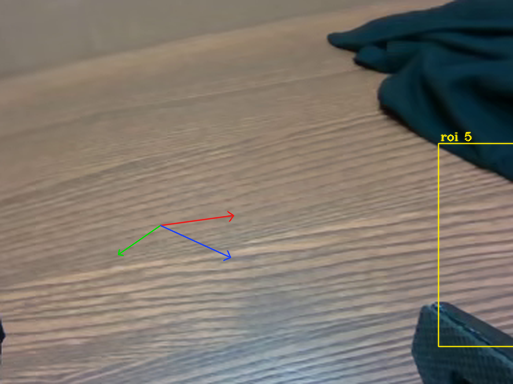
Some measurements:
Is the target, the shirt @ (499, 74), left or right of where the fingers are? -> right
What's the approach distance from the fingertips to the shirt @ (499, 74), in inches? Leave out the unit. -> 9.7
